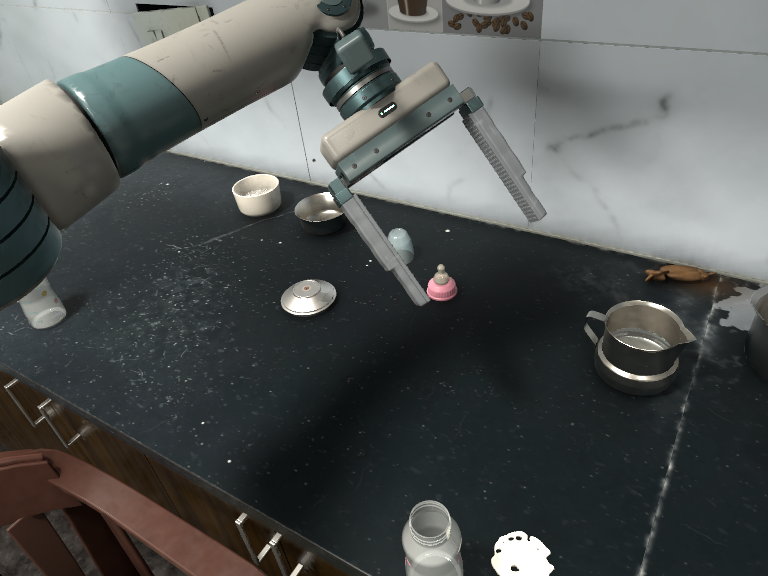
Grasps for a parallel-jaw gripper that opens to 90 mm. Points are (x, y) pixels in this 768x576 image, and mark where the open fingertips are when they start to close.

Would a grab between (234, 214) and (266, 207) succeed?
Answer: No

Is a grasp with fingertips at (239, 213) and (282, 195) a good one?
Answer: Yes

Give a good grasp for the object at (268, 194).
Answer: [[236, 212], [285, 201]]

